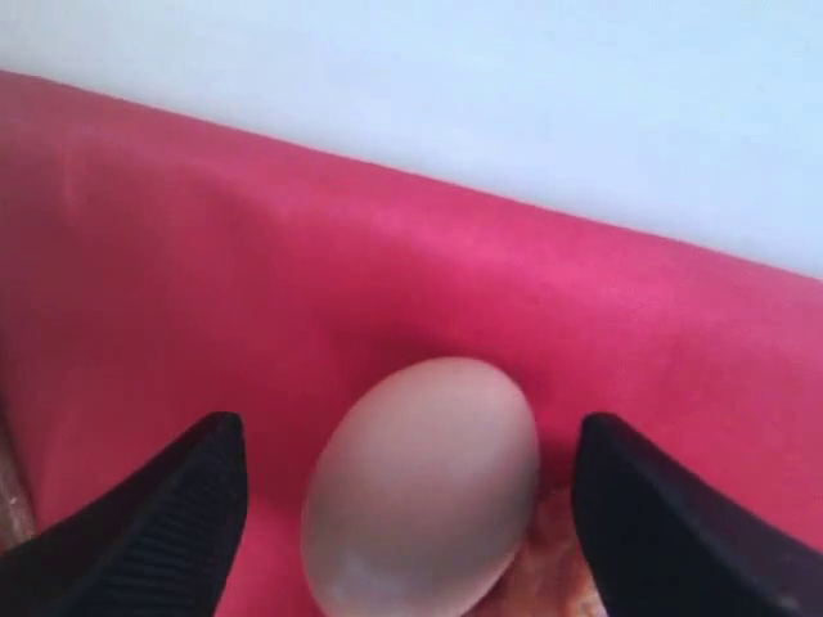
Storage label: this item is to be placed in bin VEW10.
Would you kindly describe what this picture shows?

The picture shows a close view of a smooth, pale, egg-shaped object on a red surface, positioned between two blurry dark gripper fingers, with a white area beyond.

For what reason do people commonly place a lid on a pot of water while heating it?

A lid retains heat, so the water boils sooner.

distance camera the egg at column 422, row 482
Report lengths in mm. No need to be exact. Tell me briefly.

The egg at column 422, row 482 sits 105mm from the camera.

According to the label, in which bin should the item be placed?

Bin VEW10

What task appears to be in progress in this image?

Grasping or placing an egg-shaped object

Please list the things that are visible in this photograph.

A pale egg-shaped object, two dark gripper fingers, a red surface, a white area, a partly hidden orange-red item and a brownish item at the left edge are visible.

